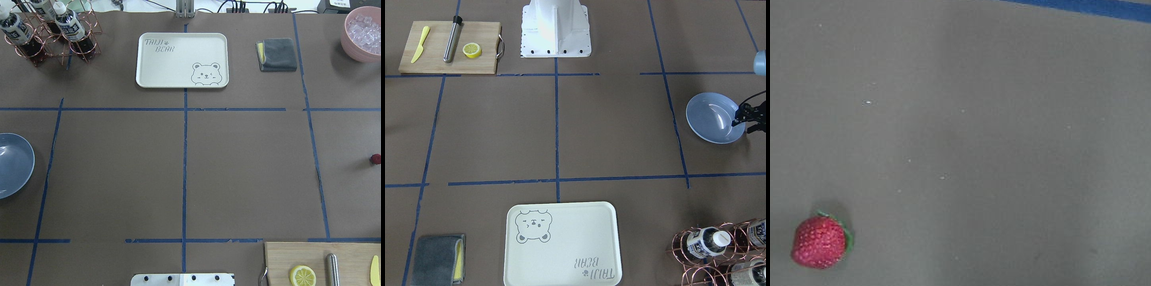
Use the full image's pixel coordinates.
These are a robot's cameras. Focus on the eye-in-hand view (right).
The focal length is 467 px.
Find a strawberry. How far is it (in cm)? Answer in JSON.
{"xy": [823, 242], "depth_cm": 27.8}
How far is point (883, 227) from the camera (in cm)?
29.5
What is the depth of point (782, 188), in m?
0.31
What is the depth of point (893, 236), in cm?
29.4
